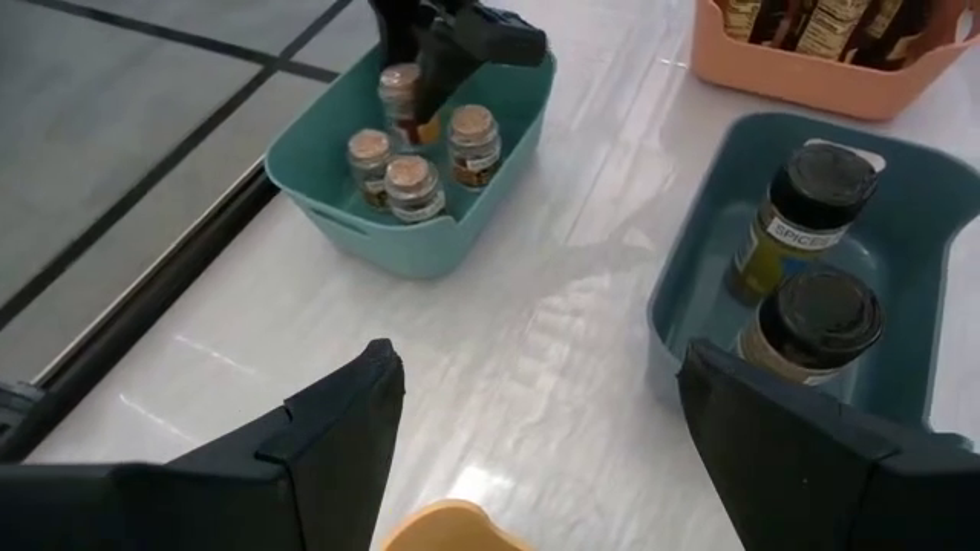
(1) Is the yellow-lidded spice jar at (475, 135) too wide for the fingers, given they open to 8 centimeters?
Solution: no
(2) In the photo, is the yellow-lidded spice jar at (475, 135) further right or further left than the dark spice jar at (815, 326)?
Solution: left
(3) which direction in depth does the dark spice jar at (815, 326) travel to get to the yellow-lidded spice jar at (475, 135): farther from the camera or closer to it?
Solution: farther
